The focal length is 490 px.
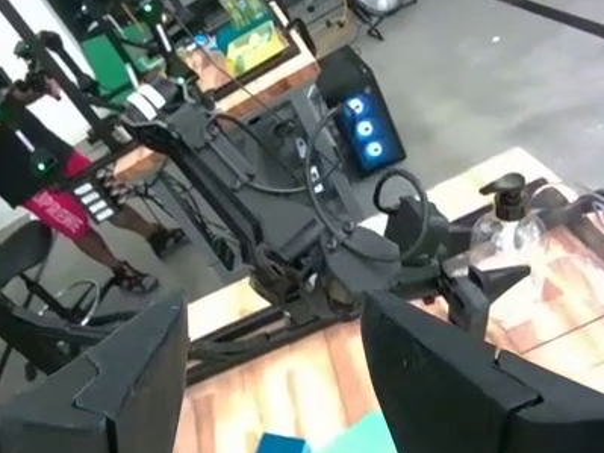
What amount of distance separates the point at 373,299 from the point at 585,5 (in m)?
3.245

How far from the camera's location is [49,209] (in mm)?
2040

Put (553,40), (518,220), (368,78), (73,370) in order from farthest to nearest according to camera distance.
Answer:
(553,40)
(368,78)
(518,220)
(73,370)

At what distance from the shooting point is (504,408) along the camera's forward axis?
0.064 meters

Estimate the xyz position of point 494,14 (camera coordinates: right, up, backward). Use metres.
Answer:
(1.147, 1.282, -3.144)

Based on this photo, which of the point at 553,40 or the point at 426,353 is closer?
the point at 426,353

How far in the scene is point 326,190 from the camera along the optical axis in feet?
6.711

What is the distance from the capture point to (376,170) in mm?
2398

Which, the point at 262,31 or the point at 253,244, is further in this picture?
the point at 262,31

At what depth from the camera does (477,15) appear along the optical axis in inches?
127.25

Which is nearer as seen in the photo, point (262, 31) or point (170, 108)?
point (170, 108)

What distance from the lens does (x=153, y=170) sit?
1668 millimetres

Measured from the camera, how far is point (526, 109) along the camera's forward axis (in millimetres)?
2318

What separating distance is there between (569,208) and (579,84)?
1.931 metres

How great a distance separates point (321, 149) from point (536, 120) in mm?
1030

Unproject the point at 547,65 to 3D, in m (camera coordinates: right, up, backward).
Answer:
(1.154, 0.764, -2.503)

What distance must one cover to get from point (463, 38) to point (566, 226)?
8.980 ft

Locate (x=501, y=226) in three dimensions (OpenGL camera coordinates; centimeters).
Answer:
(20.2, 0.0, -53.2)

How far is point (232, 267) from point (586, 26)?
6.961 feet

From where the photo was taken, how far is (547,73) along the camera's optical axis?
245.1 cm

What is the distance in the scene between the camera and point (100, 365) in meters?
0.065

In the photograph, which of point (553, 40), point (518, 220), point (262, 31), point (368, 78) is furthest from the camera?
point (553, 40)

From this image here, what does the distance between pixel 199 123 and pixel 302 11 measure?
140.92 inches
